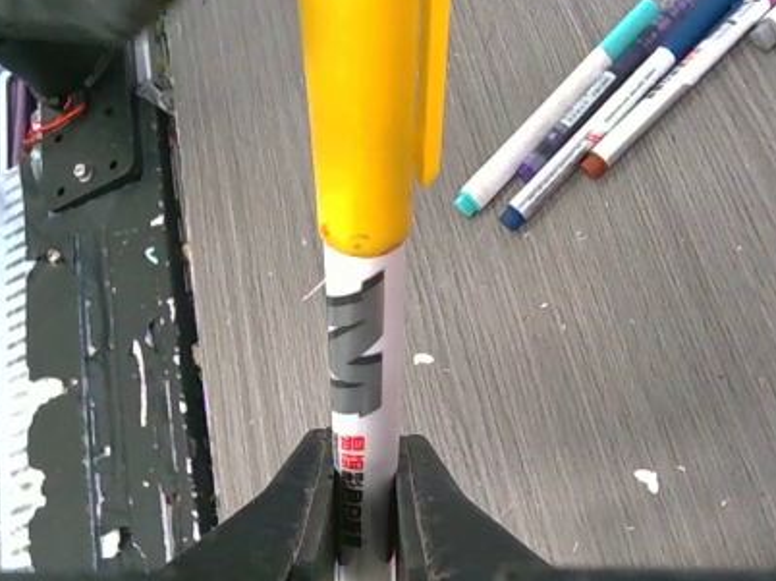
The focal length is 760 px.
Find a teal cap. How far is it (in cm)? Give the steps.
Position in the image: (643, 16)
Edges: (607, 53), (656, 3)
Apparent span = sqrt((656 - 607)**2 + (53 - 3)**2) = 70 px
True span ~ 2.9 cm
Depth = focal length * true span / apparent span = 760 * 2.9 / 70 = 31.5 cm
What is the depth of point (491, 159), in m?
0.340
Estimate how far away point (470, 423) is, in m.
0.320
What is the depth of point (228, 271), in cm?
39.6
